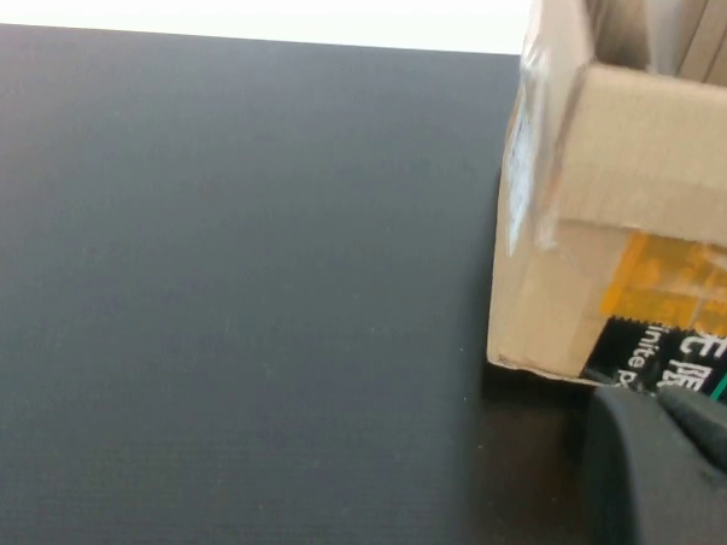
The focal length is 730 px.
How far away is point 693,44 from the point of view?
393mm

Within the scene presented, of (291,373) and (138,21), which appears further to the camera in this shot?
(138,21)

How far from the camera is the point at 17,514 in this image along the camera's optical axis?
0.827 ft

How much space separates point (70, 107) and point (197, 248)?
171mm

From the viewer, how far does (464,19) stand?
0.615 m

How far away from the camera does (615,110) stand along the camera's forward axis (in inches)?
8.35

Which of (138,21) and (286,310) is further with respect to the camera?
(138,21)

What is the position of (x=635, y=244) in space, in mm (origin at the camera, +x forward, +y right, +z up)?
(250, 92, 10)

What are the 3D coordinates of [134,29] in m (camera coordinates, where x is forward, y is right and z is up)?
(0.569, -0.175, 0.185)

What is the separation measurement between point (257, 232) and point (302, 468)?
0.486 ft

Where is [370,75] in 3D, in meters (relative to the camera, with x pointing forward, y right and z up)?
(0.529, 0.005, 0.141)

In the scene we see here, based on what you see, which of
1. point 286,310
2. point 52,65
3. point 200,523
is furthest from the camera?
point 52,65

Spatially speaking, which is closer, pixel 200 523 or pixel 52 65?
pixel 200 523

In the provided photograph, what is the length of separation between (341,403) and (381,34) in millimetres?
414

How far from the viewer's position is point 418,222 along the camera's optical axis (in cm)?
39.5

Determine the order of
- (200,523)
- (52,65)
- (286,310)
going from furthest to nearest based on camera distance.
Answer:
(52,65), (286,310), (200,523)

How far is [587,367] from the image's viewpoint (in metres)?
0.299

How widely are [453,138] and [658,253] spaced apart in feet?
0.763

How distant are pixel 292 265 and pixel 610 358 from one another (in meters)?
0.155

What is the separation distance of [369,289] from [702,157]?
0.551ft

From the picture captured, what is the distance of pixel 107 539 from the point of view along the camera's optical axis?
0.809 ft

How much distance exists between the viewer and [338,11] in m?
0.614

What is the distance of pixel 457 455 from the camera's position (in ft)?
0.918
